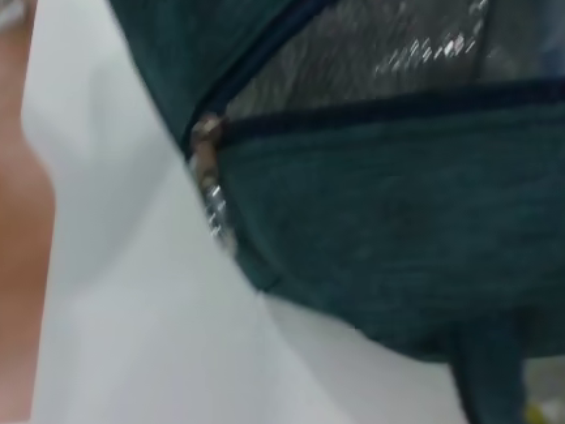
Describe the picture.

A blurry close-up shows part of a dark teal bag with a shiny silvery lining, resting on a white surface.

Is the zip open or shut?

The zip is open.

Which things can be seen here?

A dark teal fabric bag with a zip, a white surface, a brownish area at the left edge and a bit of something yellow in the bottom right corner.

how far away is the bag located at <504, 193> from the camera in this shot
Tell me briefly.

Roughly 16.5 centimeters.

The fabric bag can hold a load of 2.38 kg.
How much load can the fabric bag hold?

It can hold 2.38 kg.

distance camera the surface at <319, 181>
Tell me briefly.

I'd say 17.7 centimeters.

